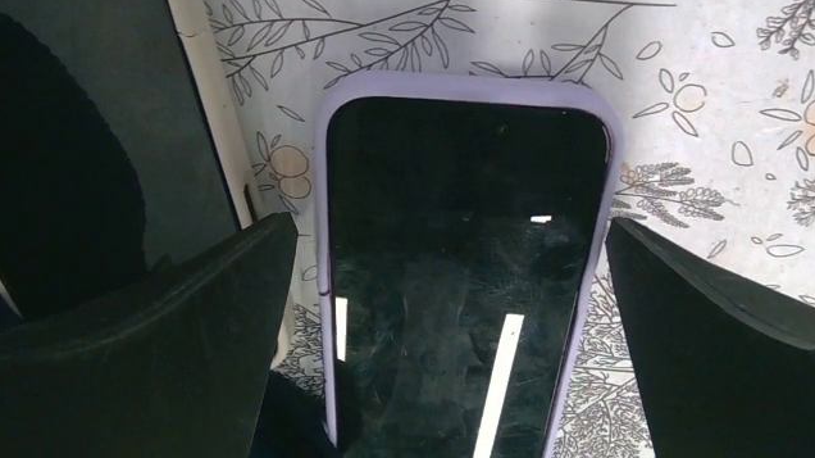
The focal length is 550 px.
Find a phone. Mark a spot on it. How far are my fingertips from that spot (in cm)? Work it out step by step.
Where the fingertips would meet: pixel (453, 225), depth ≈ 14.9 cm
Phone: pixel (468, 162), depth ≈ 13.7 cm
Forward = object depth − fingertip depth = 13.7 − 14.9 = -1.2 cm
Right of the fingertips ≈ 0.4 cm
Down from the fingertips ≈ -1.7 cm
Straight-line distance = √(forward² + right² + down²) = √((-1.2)² + 0.4² + (-1.7)²) = 2.1 cm
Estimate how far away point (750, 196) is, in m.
0.156
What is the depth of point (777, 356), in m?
0.070
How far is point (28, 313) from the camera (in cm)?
15.2
